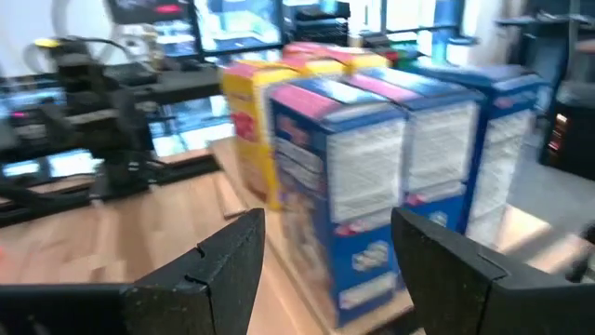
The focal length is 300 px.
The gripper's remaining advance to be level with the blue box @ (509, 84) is 68 millimeters.
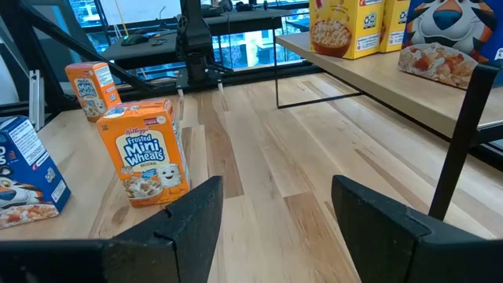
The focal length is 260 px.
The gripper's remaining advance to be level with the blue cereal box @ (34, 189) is 158 millimeters.
